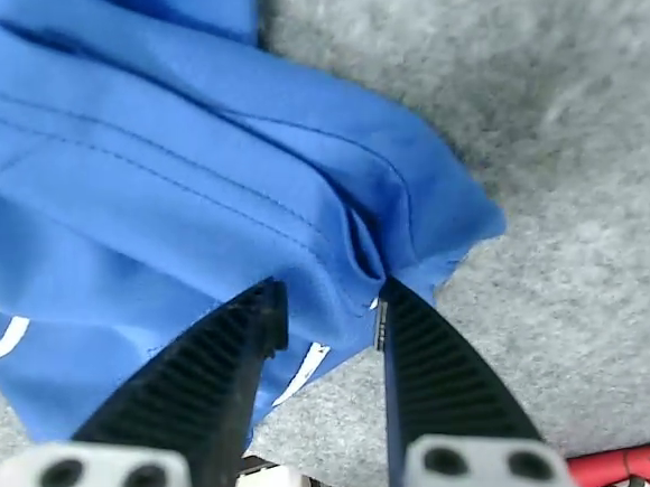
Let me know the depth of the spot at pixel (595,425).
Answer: 22.5 centimeters.
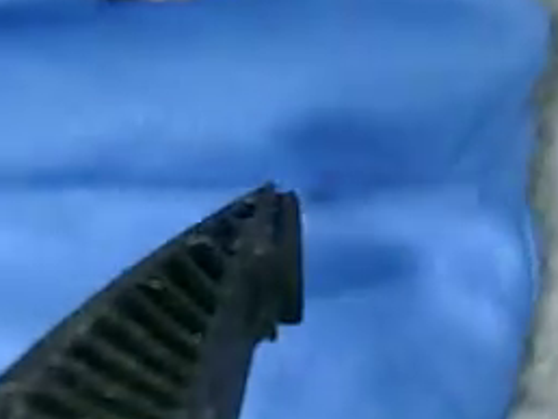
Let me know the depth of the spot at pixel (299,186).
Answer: 15.0 centimeters.
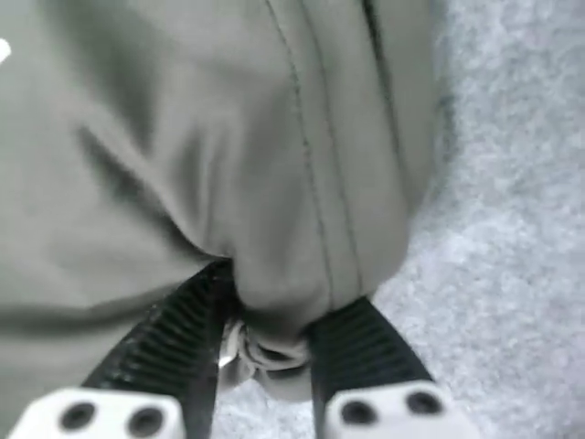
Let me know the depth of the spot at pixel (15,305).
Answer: 14.0 centimeters.
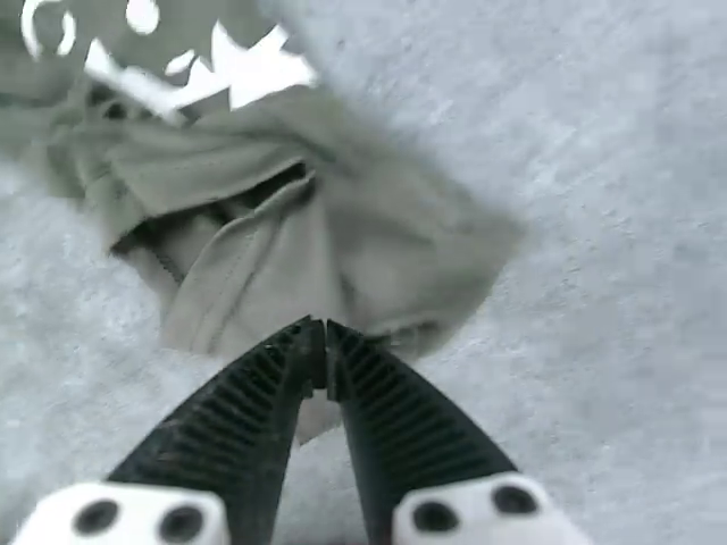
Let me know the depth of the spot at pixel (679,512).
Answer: 29.7 centimeters.
